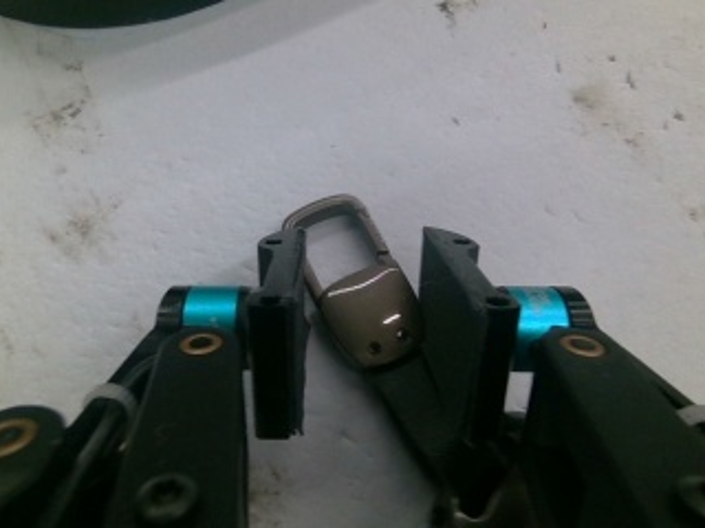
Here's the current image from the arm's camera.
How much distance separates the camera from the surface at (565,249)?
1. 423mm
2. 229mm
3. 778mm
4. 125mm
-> 4.
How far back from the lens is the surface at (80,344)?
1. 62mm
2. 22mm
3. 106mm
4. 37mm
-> 3.
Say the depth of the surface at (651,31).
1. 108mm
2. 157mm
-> 2.
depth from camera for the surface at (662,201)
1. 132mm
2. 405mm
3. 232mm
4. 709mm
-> 1.
